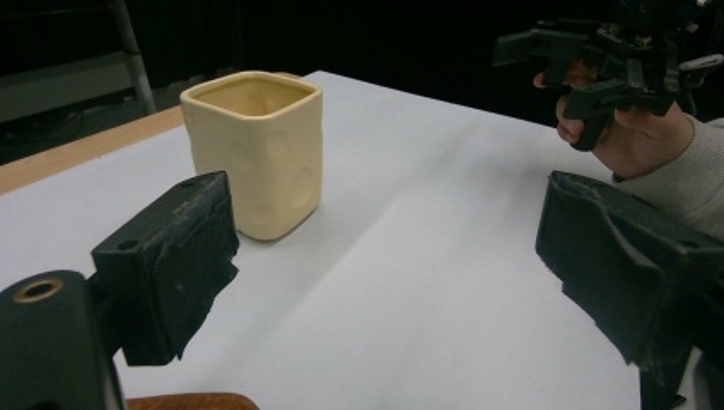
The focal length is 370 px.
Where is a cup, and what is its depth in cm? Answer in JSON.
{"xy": [272, 127], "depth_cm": 24.2}
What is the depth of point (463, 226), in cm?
33.7
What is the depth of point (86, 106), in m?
1.754
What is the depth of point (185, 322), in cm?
8.3
